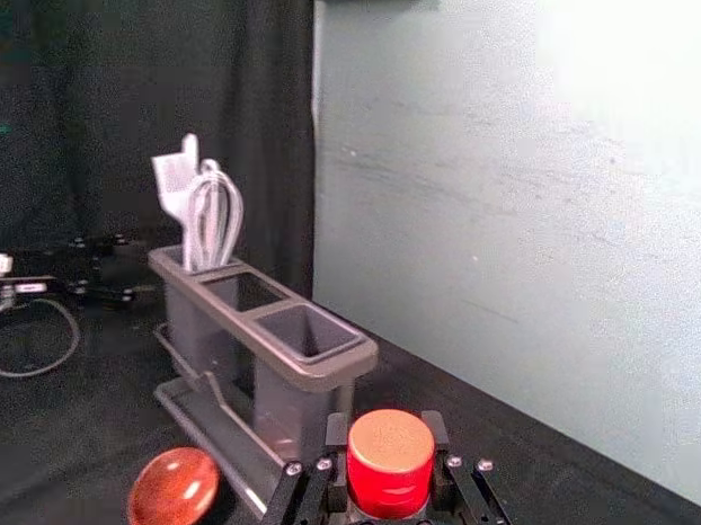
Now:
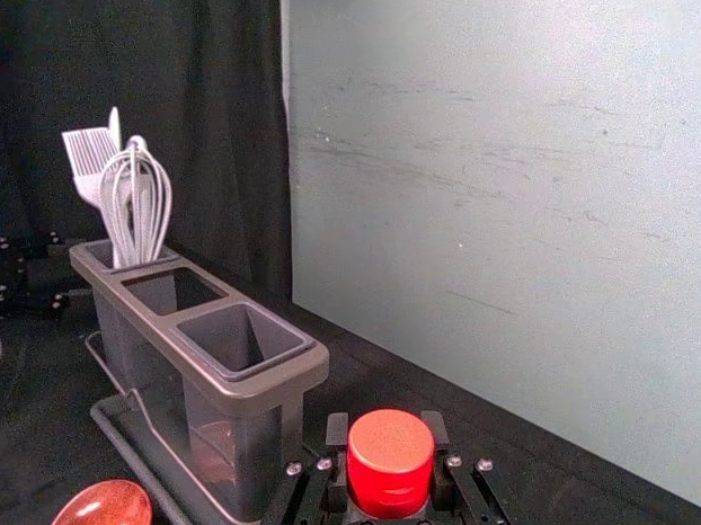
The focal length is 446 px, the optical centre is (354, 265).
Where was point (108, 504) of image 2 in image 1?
[182, 465]
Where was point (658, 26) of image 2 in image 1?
[663, 68]
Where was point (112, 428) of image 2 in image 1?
[175, 406]
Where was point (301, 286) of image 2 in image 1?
[321, 289]
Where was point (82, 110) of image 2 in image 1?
[132, 121]
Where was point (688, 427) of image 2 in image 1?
[681, 434]
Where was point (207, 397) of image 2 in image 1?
[284, 375]
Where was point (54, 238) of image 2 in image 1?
[120, 239]
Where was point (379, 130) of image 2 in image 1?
[402, 147]
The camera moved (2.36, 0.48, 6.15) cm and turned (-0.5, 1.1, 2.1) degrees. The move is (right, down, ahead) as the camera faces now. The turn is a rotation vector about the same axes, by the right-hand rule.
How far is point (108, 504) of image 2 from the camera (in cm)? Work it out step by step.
Same point in image 1: (182, 465)
Lens distortion: small
With the camera's turn undone = (182, 465) rotated by (0.5, -1.1, -2.1) degrees = (180, 468)
Parallax in x = 180 - 108 = 72 px
Pixels from centre = 180 - 354 = -174 px
Depth = (focal length * move right - pixels from centre * move ahead) / parallax = (446 * 2.36 - (-174) * 6.15) / 72 = (1052.56 - (-1070.1)) / 72 = 2122.66 / 72 = 29.5 cm
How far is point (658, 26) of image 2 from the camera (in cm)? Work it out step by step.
Same point in image 1: (663, 68)
Lens distortion: small
With the camera's turn undone = (663, 68) rotated by (0.5, -1.1, -2.1) degrees = (644, 55)
Parallax in y = 55 - 26 = 29 px
Pixels from centre = 55 - 265 = -210 px
Depth = (focal length * move down - pixels from centre * move ahead) / parallax = (446 * 0.48 - (-210) * 6.15) / 29 = (214.08 - (-1291.5)) / 29 = 1505.58 / 29 = 51.9 cm
